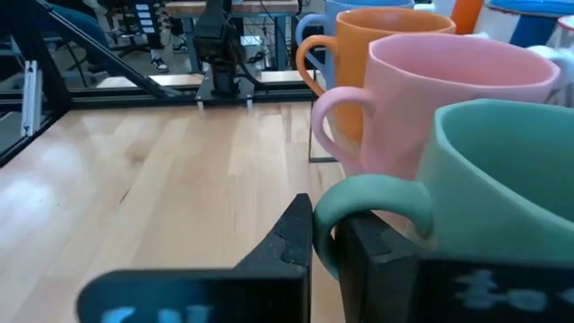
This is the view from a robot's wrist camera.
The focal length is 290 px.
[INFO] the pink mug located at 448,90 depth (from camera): 12.5 cm
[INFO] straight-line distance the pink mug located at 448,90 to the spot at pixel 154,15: 212.3 cm
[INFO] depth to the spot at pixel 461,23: 27.8 cm
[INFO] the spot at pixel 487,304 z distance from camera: 3.8 cm
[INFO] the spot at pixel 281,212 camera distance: 39.2 cm
